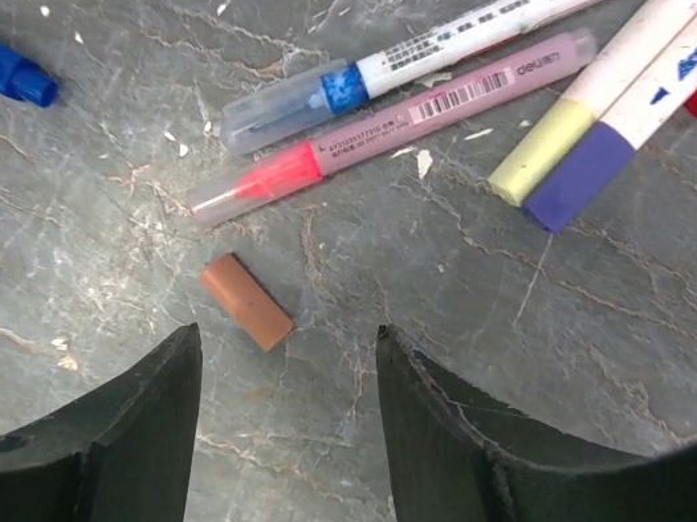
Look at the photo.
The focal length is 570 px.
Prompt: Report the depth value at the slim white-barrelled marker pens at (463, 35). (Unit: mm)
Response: Somewhere near 152 mm.

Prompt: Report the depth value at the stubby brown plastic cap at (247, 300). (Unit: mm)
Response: Somewhere near 171 mm.

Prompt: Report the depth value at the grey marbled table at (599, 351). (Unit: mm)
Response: Somewhere near 168 mm.

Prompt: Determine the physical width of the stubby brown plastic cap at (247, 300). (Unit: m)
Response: Just about 0.013 m.

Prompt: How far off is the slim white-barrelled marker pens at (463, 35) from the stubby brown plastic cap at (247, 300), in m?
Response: It comes to 0.095 m.

